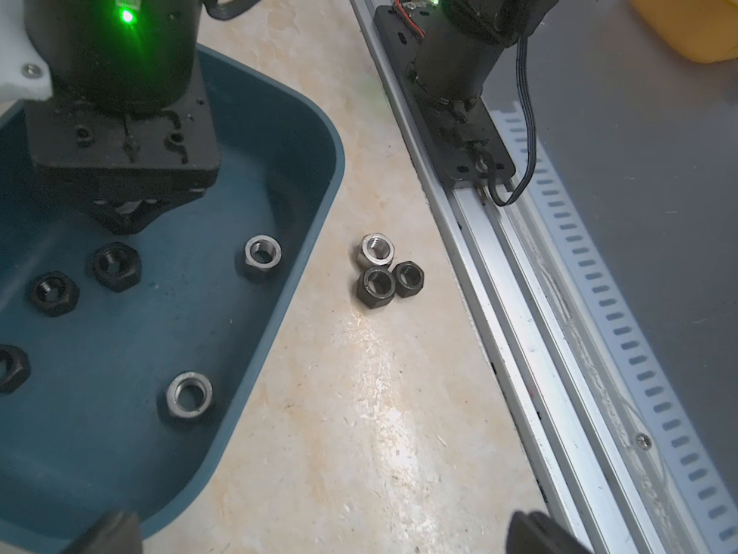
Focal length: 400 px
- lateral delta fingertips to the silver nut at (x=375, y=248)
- 4.6 cm right
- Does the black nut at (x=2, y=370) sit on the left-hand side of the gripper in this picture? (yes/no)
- yes
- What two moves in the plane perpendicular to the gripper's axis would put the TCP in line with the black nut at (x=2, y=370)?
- 16.0 cm left; 3.8 cm down
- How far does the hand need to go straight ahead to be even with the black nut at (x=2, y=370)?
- approximately 10.7 cm
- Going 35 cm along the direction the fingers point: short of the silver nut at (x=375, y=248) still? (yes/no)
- no
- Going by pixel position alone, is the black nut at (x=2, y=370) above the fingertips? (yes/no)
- yes
